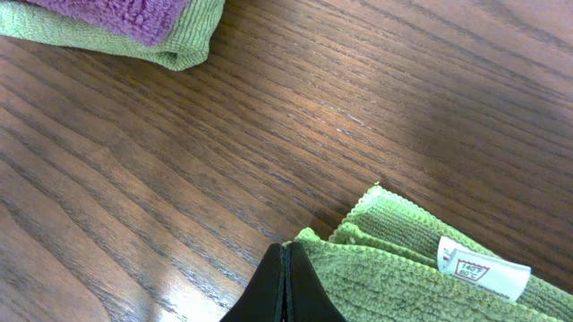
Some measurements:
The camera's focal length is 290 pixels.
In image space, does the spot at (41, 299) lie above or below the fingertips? below
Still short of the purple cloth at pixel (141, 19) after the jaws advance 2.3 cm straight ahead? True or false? true
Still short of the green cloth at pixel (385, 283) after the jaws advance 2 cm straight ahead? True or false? false
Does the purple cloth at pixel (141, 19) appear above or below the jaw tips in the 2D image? above
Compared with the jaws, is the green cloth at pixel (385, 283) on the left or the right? right
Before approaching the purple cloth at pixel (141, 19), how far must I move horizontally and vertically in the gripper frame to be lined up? left 5.2 cm, up 7.4 cm
